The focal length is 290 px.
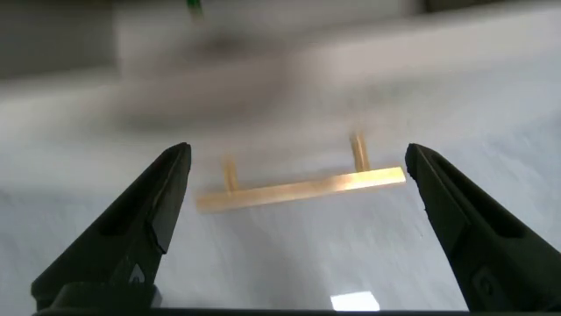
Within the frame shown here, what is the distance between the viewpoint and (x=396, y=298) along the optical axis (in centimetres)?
60.4

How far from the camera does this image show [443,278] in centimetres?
61.2

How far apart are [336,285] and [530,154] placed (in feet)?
1.792

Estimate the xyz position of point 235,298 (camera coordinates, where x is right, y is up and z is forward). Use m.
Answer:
(-0.095, -0.311, 0.619)

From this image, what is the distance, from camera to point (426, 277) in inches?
24.23

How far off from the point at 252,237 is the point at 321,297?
0.653 ft

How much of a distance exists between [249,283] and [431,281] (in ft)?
1.307

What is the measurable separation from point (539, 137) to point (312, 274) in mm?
619

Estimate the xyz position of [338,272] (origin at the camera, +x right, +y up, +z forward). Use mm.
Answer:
(134, -261, 633)

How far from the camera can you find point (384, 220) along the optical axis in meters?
0.641

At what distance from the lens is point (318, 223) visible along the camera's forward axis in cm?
64.5

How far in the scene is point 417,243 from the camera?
2.060 feet

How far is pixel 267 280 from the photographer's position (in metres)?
0.634

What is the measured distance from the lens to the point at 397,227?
0.638 m

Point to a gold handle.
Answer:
(301, 186)
